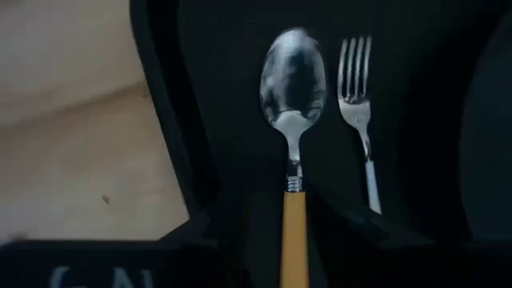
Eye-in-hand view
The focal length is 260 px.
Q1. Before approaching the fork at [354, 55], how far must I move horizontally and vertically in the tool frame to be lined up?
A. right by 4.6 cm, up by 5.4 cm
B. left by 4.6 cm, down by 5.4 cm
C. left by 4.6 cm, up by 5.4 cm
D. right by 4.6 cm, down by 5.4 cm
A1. A

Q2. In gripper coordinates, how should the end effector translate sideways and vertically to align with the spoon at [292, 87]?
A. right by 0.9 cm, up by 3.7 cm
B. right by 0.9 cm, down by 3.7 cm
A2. A

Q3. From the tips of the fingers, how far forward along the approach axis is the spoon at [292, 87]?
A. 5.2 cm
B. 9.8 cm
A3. A

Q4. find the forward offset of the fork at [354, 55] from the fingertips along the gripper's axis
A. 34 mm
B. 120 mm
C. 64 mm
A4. C

